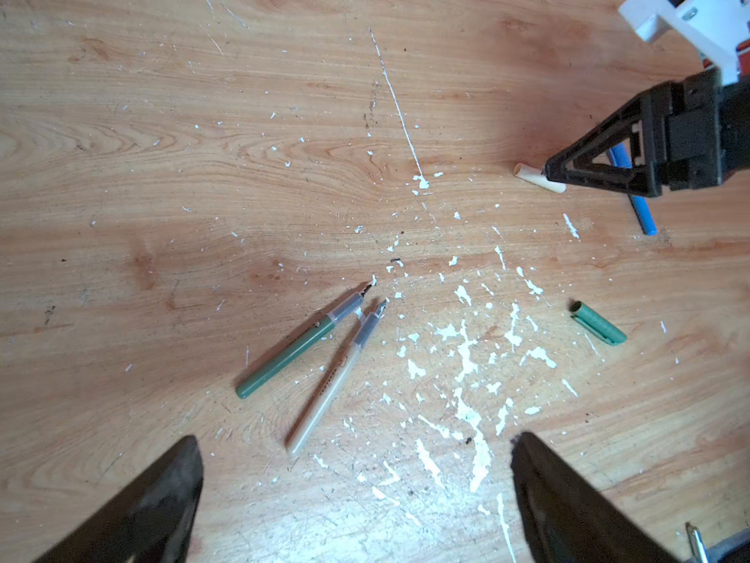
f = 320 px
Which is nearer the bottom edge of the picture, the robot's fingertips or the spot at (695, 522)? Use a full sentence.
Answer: The spot at (695, 522) is closer to the bottom edge than the robot's fingertips.
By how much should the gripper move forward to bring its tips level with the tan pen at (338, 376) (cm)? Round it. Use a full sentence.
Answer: The fingertips would come level with the tan pen at (338, 376) after a forward move of 11 centimetres.
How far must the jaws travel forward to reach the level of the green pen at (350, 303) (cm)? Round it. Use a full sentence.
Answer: The remaining forward travel before the fingers are even with the green pen at (350, 303) is 15 centimetres.
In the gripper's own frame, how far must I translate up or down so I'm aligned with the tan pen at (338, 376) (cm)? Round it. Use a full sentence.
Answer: In gripper coordinates, the vertical correction needed to align with the tan pen at (338, 376) is 8 centimetres down.
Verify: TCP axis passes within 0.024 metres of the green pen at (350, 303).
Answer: No.
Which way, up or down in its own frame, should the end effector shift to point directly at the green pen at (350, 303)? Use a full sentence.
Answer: In the gripper's own frame, the vertical direction toward the green pen at (350, 303) is down.
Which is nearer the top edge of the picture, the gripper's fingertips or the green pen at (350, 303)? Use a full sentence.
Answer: The green pen at (350, 303) is nearer the top of the picture than the gripper's fingertips.
